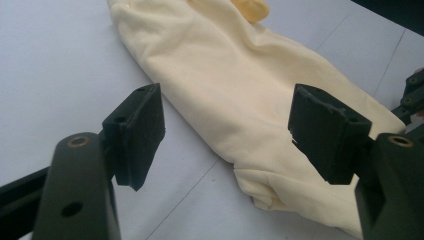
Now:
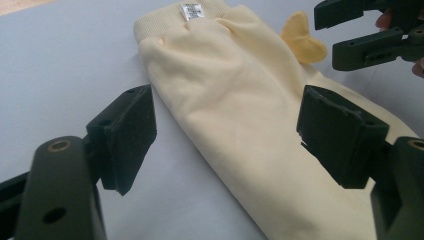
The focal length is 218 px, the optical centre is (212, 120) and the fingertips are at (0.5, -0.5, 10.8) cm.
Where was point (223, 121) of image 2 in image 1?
[177, 63]
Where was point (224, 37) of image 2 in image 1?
[179, 1]
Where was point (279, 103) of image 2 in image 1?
[229, 54]
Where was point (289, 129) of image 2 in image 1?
[236, 73]
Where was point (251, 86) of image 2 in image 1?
[202, 38]
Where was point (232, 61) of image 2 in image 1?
[184, 17]
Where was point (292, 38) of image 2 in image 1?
[239, 1]
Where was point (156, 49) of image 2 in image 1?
[123, 10]
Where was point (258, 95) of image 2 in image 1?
[209, 46]
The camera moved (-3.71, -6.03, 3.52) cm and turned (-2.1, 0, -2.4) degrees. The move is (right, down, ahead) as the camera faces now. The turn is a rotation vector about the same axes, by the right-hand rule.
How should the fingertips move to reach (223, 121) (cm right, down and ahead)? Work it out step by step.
Same point in image 1: (177, 63)
Lens distortion: small
Without the rotation = (177, 63) rotated by (2.1, 0, 2.4) degrees = (179, 53)
Shift in y = 53 - 121 = -68 px
Pixels from centre = 53 - 120 = -67 px
Depth = (focal length * move down - pixels from centre * move ahead) / shift = (218 * (-6.03) - (-67) * 3.52) / (-68) = (-1314.54 - (-235.84)) / (-68) = -1078.7 / (-68) = 15.9 cm
Right of the camera = (x - centre x) * depth / focal length = (223 - 212) * 15.9 / 218 = 0.8 cm
Down from the camera = (y - centre y) * depth / focal length = (121 - 120) * 15.9 / 218 = 0.1 cm
Offset = (right, down, depth) - fingertips = (0.8, 0.1, 15.9) - (0.5, -0.5, 10.8) = (0.3, 0.6, 5.1) cm
Between the fingers? no
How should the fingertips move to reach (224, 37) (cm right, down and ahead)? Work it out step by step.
Same point in image 1: (179, 1)
Lens distortion: small
Without the rotation = (179, 1) rotated by (2.1, 0, 2.4) degrees = (184, -11)
Shift in y = -11 - 37 = -48 px
Pixels from centre = -11 - 120 = -131 px
Depth = (focal length * move down - pixels from centre * move ahead) / shift = (218 * (-6.03) - (-131) * 3.52) / (-48) = (-1314.54 - (-461.12)) / (-48) = -853.42 / (-48) = 17.8 cm
Right of the camera = (x - centre x) * depth / focal length = (224 - 212) * 17.8 / 218 = 1.0 cm
Down from the camera = (y - centre y) * depth / focal length = (37 - 120) * 17.8 / 218 = -6.8 cm
Offset = (right, down, depth) - fingertips = (1.0, -6.8, 17.8) - (0.5, -0.5, 10.8) = (0.5, -6.3, 7.0) cm
Between the fingers? no
